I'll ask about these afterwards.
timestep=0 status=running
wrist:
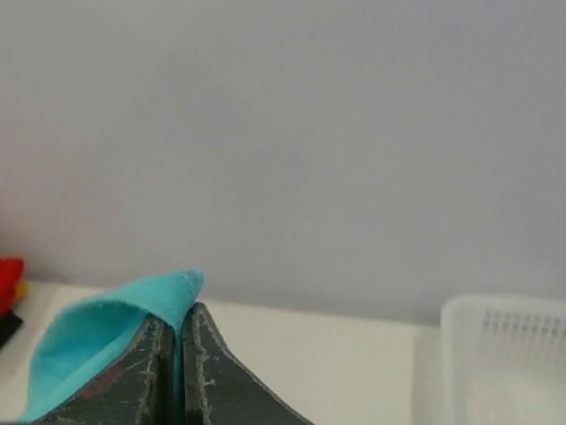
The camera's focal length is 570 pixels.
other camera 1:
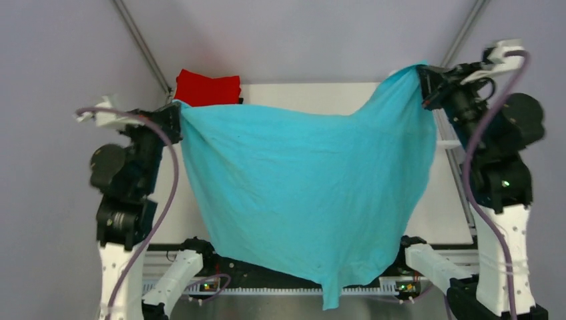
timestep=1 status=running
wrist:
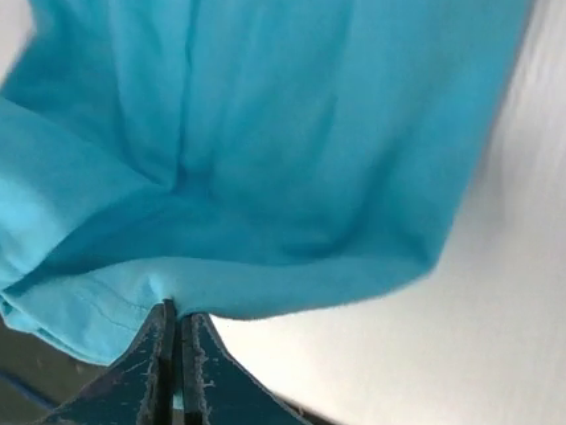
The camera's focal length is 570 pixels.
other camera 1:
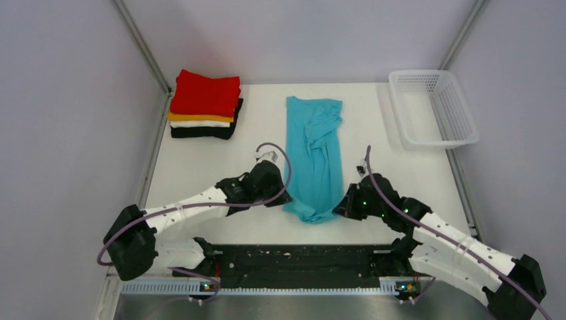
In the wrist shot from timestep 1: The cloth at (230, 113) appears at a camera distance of 8.5 inches.
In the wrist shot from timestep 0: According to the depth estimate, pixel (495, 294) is 30.8 inches from the camera.
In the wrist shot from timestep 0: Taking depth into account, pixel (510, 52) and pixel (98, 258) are 24.3 inches apart.
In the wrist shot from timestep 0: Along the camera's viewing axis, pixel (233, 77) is 25.3 inches out.
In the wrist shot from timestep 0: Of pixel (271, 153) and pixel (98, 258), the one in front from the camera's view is pixel (271, 153).
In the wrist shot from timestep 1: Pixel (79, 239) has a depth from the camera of 7.8 inches.
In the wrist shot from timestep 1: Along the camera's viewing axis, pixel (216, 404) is 3.2 inches out.
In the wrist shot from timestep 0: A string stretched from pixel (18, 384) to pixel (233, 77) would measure 20.3 inches.
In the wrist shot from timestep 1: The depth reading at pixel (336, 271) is 7.4 inches.
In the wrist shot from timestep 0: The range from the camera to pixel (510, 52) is 23.1 inches.
